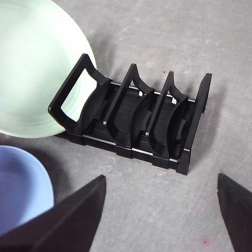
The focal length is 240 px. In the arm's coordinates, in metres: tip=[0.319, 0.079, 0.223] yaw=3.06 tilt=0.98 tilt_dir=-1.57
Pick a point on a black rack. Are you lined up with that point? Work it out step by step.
Black rack: pixel (141, 123)
Going straight down, the gripper lands at: (178, 243)
Gap right in the image: about -0.049 m
Gap up in the image: about 0.159 m
Image right, in the arm's axes = (cos(yaw), sin(yaw)) = (cos(3.06), sin(3.06)) = (-0.997, 0.082)
Image up, in the arm's axes = (-sin(yaw), cos(yaw)) = (-0.082, -0.997)
Move = gap right * image right + gap up * image up = -0.049 * (-0.997, 0.082) + 0.159 * (-0.082, -0.997) = (0.036, -0.163) m
Goal = tip + move = (0.319, 0.079) + (0.036, -0.163) = (0.355, -0.084) m
Length of the move = sqrt(0.036^2 + (-0.163)^2) = 0.167 m
Lined up (within 0.02 m)? 0.167 >= 0.02, so no
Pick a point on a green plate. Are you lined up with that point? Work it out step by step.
Green plate: pixel (25, 68)
Going straight down, the gripper lands at: (178, 243)
Gap right in the image: about -0.203 m
Gap up in the image: about 0.208 m
Image right, in the arm's axes = (cos(yaw), sin(yaw)) = (cos(3.06), sin(3.06)) = (-0.997, 0.082)
Image up, in the arm's axes = (-sin(yaw), cos(yaw)) = (-0.082, -0.997)
Move = gap right * image right + gap up * image up = -0.203 * (-0.997, 0.082) + 0.208 * (-0.082, -0.997) = (0.185, -0.224) m
Goal = tip + move = (0.319, 0.079) + (0.185, -0.224) = (0.504, -0.145) m
Length of the move = sqrt(0.185^2 + (-0.224)^2) = 0.291 m
Lined up (within 0.02 m)? 0.291 >= 0.02, so no
